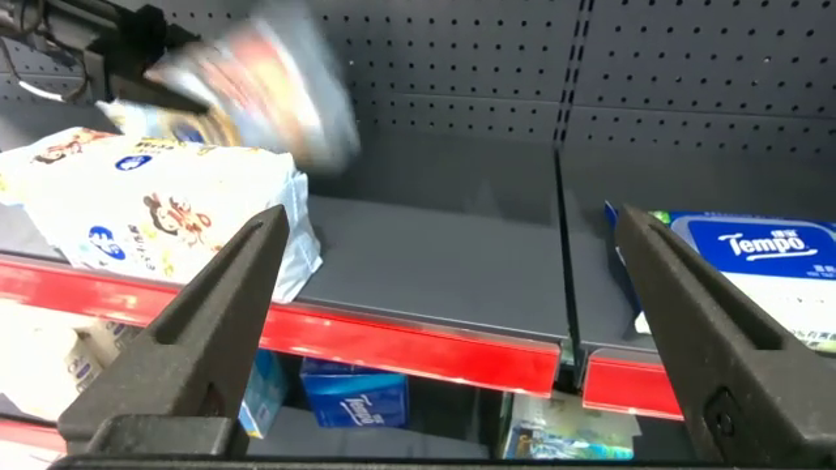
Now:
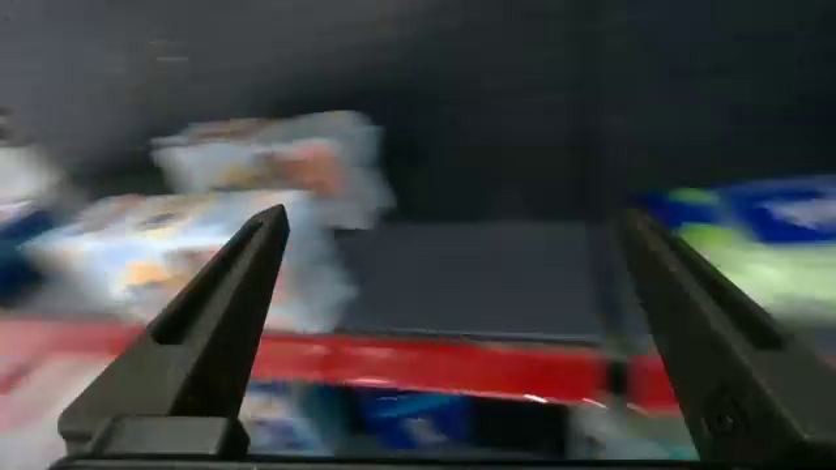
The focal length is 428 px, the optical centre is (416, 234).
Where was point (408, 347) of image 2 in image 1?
[376, 326]
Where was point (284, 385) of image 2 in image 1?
hidden
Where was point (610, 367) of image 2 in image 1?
[564, 361]
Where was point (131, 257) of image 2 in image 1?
[90, 202]
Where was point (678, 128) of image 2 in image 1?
[639, 150]
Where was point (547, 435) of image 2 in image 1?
[479, 420]
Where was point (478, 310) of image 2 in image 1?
[447, 296]
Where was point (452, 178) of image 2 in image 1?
[427, 165]
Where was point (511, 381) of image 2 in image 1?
[471, 367]
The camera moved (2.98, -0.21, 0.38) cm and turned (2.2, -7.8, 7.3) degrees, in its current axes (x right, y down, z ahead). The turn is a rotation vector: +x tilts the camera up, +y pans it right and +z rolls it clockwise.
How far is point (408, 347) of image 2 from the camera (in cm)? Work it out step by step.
In image 1: (376, 326)
Lens distortion: small
Without the rotation = (376, 326) rotated by (-2.2, 7.8, -7.3) degrees = (447, 344)
Parallax in x = 447 - 408 = 39 px
Pixels from centre = 447 - 416 = 31 px
Depth = (focal length * move right - pixels from centre * move ahead) / parallax = (428 * 2.98 - 31 * 0.38) / 39 = (1275.44 - 11.78) / 39 = 1263.66 / 39 = 32.4 cm
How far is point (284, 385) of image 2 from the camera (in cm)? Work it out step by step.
In image 1: hidden, so can't triangulate
Depth by eye ≈ 56.5 cm
